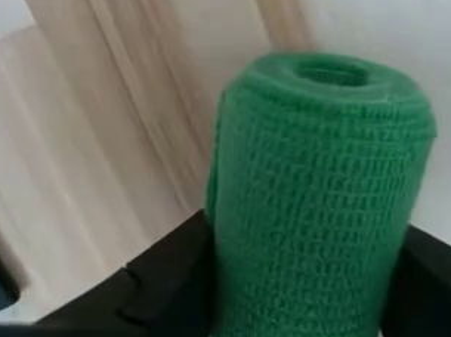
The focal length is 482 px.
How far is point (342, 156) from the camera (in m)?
0.07
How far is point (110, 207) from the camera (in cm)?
11.6
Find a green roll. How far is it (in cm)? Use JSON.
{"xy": [320, 217], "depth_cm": 7.5}
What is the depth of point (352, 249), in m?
0.08
